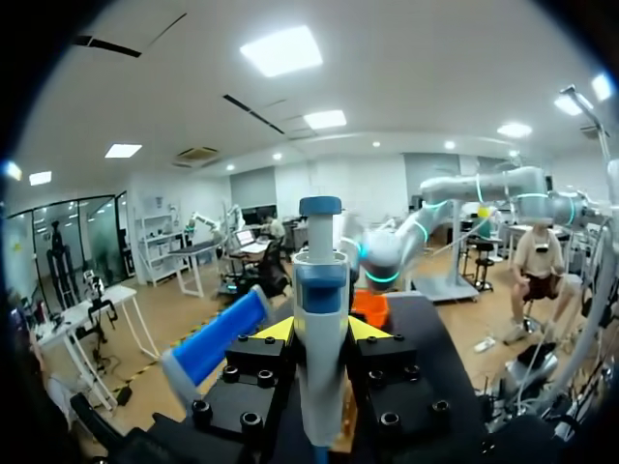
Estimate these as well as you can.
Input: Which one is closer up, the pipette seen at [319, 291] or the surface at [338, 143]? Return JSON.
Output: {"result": "pipette seen at [319, 291]"}
